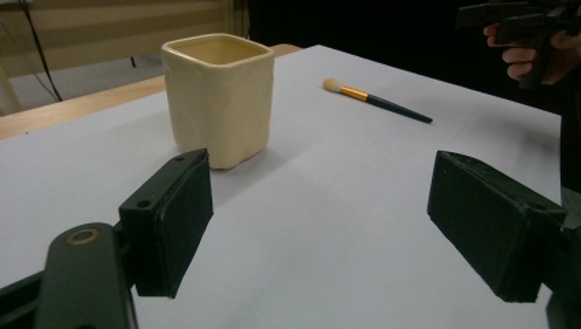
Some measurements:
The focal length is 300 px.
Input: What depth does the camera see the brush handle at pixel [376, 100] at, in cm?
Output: 46.7
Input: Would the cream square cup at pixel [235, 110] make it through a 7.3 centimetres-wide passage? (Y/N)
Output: N
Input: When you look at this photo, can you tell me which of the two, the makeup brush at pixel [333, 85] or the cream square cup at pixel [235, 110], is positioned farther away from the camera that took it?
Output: makeup brush
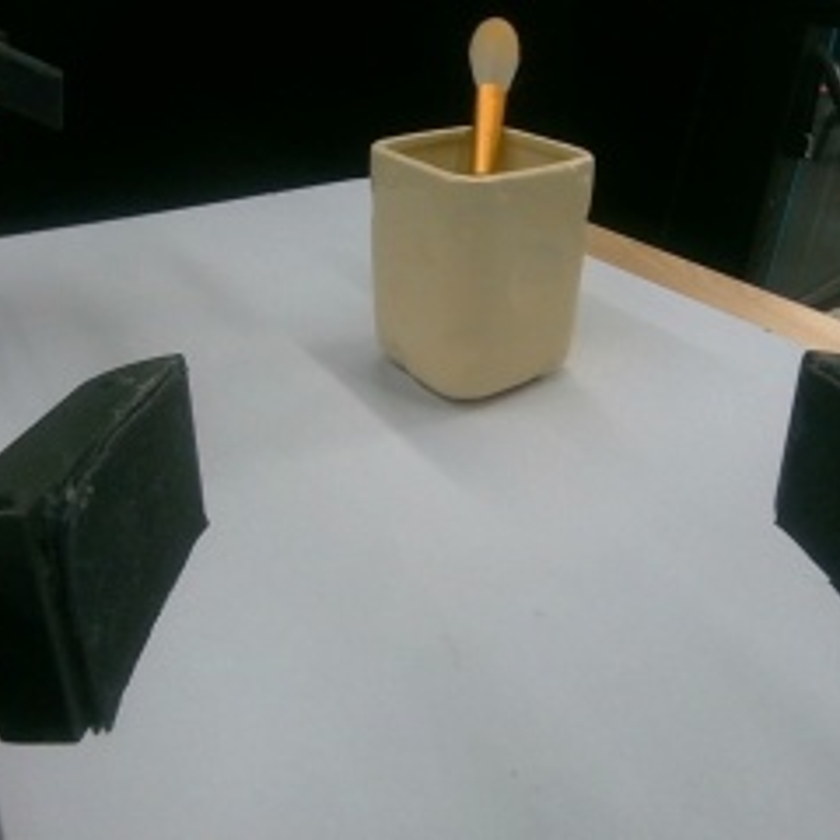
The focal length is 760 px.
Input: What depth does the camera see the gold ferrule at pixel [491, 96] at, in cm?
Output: 37.6
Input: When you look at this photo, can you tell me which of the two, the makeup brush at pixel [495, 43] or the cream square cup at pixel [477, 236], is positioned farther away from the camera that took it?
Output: makeup brush
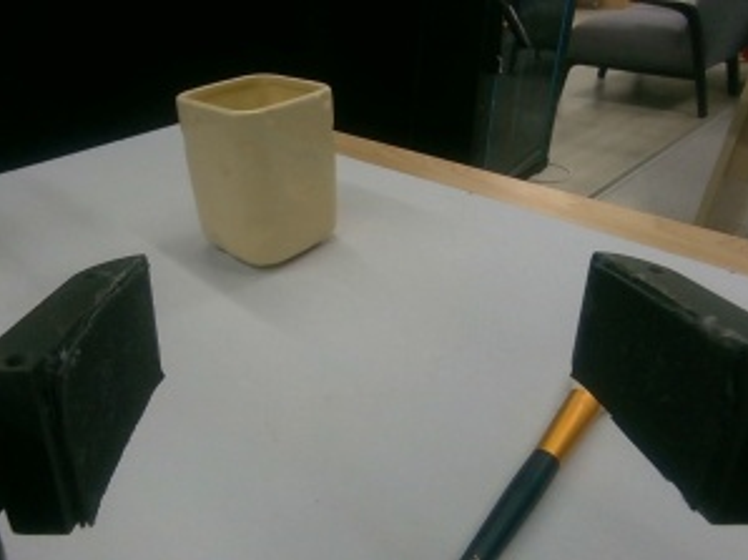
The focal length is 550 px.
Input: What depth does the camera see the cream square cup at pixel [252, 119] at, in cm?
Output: 32.0
